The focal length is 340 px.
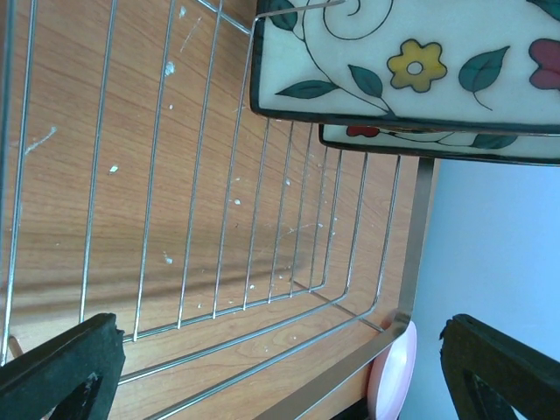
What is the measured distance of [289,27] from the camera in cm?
22.4

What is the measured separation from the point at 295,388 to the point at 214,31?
1.197ft

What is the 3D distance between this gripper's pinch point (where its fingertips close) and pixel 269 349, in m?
0.264

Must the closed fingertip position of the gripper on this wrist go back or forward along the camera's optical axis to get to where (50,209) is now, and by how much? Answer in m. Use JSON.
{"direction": "forward", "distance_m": 0.076}

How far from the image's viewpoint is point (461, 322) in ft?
0.275

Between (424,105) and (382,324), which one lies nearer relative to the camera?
(424,105)

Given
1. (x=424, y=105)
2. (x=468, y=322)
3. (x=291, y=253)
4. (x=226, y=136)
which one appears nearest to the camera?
(x=468, y=322)

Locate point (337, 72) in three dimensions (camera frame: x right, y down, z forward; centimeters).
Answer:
(3.8, -8.8, 21.7)

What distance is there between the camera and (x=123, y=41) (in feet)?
0.618

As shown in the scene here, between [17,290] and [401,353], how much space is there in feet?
2.204

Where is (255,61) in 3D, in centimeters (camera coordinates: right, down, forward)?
(-1.4, -9.9, 22.7)

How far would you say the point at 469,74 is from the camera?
197mm

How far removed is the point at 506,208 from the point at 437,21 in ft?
2.155

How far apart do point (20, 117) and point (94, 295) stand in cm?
10.0

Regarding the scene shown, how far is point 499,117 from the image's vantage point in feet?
0.622

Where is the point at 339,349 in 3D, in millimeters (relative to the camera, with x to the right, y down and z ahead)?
(85, 190, 467)

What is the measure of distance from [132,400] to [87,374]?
17.6 cm

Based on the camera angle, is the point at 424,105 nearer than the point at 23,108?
No

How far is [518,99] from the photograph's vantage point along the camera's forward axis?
18.9 centimetres

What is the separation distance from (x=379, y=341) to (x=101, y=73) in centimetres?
26.4

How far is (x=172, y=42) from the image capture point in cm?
21.1

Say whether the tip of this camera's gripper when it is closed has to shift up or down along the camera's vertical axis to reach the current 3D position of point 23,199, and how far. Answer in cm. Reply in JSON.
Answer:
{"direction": "up", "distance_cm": 4.0}

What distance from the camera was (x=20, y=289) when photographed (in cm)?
16.5

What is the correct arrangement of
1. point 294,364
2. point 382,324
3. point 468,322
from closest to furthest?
point 468,322 < point 294,364 < point 382,324

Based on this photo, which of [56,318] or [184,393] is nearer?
[56,318]

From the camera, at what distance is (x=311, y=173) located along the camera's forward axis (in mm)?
355

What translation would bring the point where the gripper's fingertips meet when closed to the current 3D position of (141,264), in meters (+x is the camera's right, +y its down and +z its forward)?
(-0.079, -0.004, 0.100)
